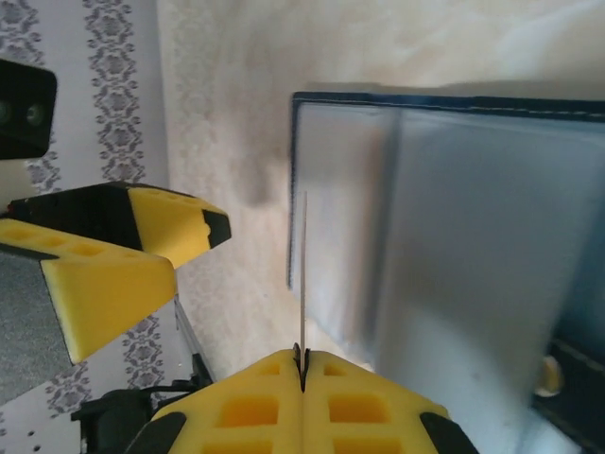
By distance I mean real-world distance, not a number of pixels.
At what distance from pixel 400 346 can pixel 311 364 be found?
5.0 cm

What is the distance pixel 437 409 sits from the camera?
0.064m

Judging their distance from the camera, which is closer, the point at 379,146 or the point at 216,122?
the point at 379,146

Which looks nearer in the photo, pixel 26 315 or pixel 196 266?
pixel 26 315

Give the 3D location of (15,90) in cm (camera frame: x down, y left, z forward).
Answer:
(-6.0, 12.3, 15.7)

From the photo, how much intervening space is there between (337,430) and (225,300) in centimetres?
32.2

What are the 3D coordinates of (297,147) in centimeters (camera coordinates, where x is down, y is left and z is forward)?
(-3.9, 0.3, 17.5)

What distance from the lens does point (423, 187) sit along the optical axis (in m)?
0.105

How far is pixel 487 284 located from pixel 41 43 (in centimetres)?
73.1

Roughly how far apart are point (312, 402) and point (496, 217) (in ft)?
0.192

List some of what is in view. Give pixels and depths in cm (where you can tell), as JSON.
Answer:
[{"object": "holder", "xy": [454, 246], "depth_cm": 9.7}, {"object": "card", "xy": [302, 274]}]

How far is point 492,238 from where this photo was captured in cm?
8.7

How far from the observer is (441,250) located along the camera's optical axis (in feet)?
0.332

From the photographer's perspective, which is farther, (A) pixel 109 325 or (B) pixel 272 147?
(B) pixel 272 147

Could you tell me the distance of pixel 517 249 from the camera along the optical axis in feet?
0.268

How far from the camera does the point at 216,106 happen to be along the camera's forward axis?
0.324 metres

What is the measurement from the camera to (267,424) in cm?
7.1

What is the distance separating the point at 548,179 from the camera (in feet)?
0.247
